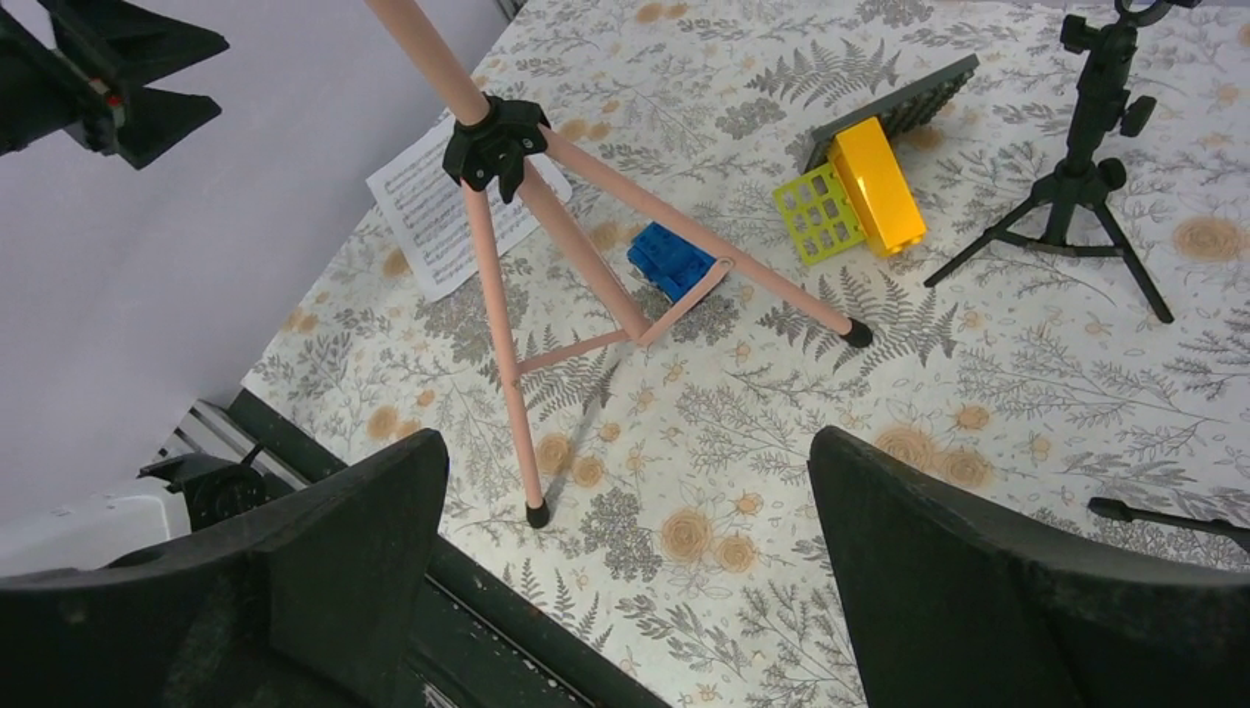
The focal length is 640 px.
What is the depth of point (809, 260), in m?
0.556
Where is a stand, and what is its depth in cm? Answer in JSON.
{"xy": [501, 133], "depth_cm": 34.3}
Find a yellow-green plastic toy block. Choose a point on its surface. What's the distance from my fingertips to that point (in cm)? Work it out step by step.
Where the fingertips would meet: at (627, 439), depth: about 14.9 cm
Yellow-green plastic toy block: at (814, 202), depth: about 54.9 cm
Forward = object depth - fingertip depth = 54.9 - 14.9 = 40.0 cm
Right of the fingertips: about 15.9 cm
Down from the fingertips: about -15.5 cm
Distance = sqrt(forward^2 + right^2 + down^2) = sqrt(40.0^2 + 15.9^2 + (-15.5)^2) = 45.7 cm
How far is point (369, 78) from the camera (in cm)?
85.6
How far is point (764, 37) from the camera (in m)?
0.720
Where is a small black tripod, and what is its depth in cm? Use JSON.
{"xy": [1078, 185], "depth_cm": 40.9}
